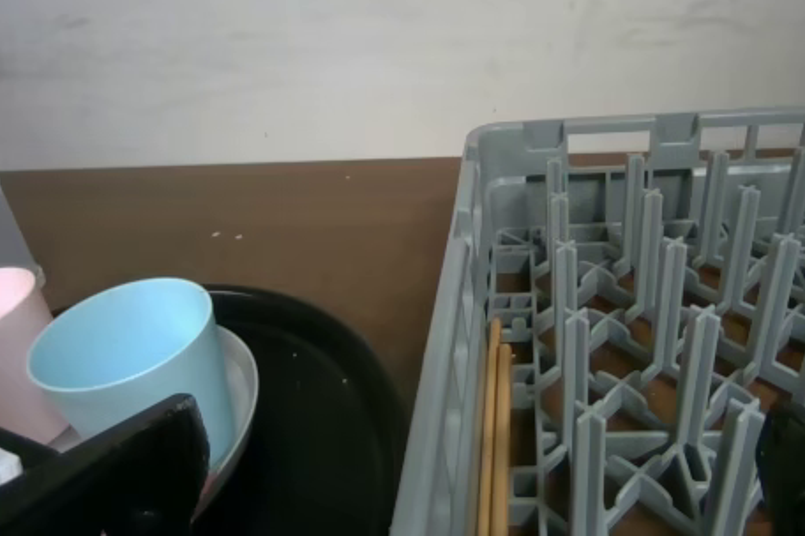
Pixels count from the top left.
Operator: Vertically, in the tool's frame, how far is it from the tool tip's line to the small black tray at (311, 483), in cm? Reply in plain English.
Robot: I'd say 16.7 cm down.
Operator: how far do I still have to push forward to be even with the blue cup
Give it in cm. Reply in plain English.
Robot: About 15.8 cm.
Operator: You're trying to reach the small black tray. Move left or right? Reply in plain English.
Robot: Confirmed: left.
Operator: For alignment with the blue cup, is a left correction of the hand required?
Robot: yes
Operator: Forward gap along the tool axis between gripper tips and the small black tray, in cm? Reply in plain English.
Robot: Still 13.0 cm.
